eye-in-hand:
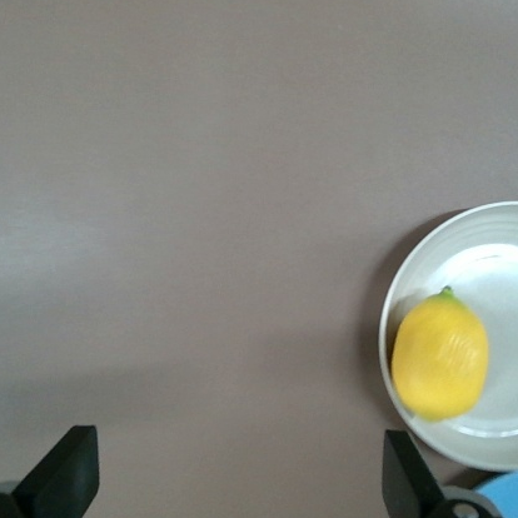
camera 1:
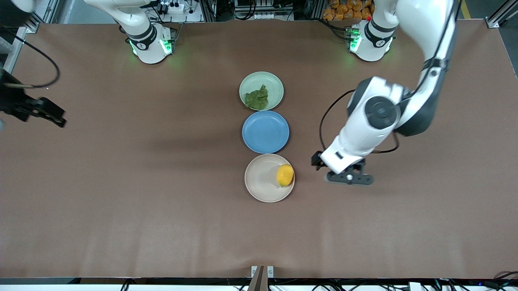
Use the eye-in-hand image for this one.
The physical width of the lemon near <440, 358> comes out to 7.4 centimetres.
